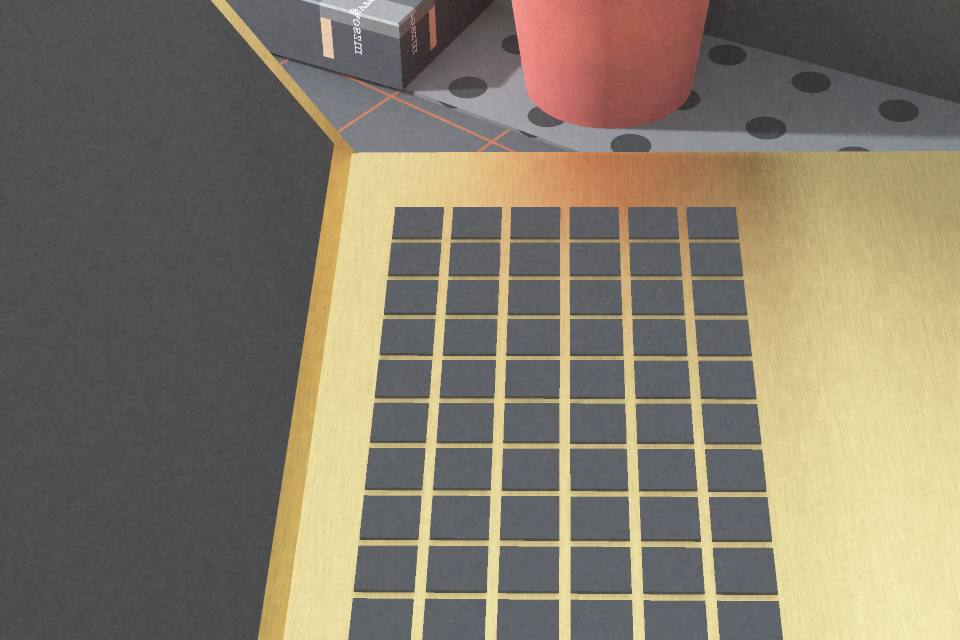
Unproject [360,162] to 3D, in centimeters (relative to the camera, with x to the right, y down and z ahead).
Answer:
(-4.0, -5.3, 67.5)

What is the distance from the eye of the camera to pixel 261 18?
743 millimetres

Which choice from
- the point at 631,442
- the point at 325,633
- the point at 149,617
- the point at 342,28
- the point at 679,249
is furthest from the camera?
the point at 342,28

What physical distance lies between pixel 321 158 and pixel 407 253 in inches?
1.89

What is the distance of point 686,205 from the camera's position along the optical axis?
0.652 meters

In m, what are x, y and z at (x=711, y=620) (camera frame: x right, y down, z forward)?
(0.060, 0.077, 0.515)

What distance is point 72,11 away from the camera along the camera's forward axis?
557mm

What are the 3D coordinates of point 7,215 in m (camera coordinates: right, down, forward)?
(-0.115, -0.026, 0.488)

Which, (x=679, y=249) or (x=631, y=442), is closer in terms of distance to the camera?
(x=631, y=442)

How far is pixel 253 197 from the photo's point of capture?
60.3cm

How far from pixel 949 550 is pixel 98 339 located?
0.754 feet

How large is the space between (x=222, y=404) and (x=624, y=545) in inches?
4.50

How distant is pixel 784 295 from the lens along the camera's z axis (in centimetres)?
61.5

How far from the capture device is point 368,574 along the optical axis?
529 mm

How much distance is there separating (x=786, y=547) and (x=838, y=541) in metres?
0.014

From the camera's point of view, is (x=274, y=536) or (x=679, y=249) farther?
(x=679, y=249)

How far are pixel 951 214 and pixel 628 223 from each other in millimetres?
104

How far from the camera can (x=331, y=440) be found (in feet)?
1.872

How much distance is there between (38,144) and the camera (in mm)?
513

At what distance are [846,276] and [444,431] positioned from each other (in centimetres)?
14.2

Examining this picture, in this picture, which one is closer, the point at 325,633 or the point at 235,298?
the point at 325,633

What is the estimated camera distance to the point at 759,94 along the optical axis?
2.370 feet

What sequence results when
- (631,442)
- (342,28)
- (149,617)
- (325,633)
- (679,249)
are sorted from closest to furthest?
(149,617)
(325,633)
(631,442)
(679,249)
(342,28)
